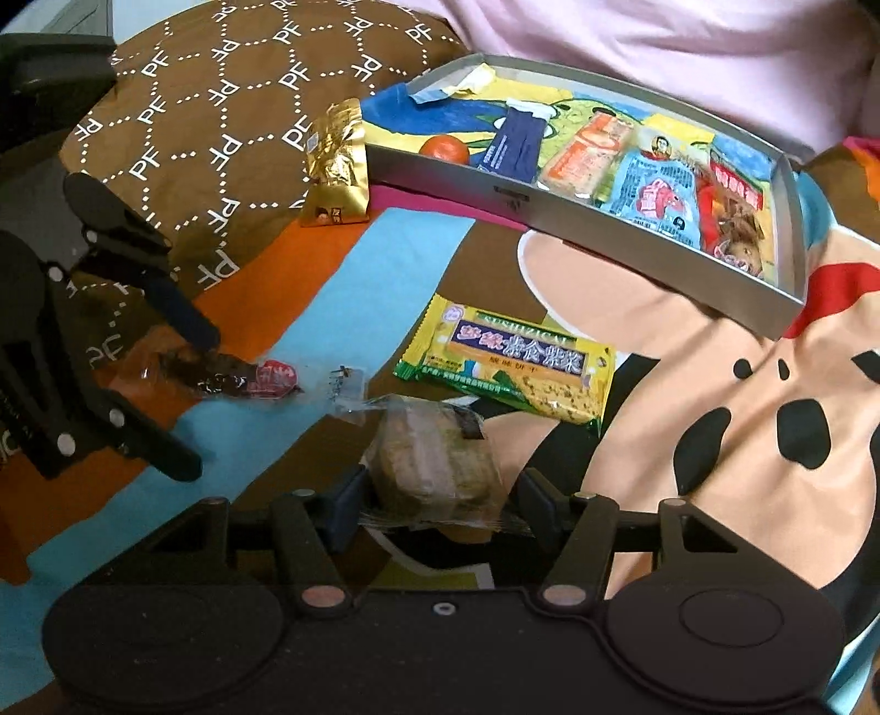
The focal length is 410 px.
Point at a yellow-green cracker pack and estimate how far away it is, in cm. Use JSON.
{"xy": [509, 361], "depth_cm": 21.0}
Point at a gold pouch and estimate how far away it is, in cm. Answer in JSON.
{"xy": [336, 164], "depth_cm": 25.5}
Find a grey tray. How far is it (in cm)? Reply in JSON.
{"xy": [550, 207], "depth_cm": 21.7}
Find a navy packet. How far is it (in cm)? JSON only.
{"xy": [514, 144], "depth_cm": 27.5}
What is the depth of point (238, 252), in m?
0.26
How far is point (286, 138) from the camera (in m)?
0.30
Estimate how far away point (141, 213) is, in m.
0.25
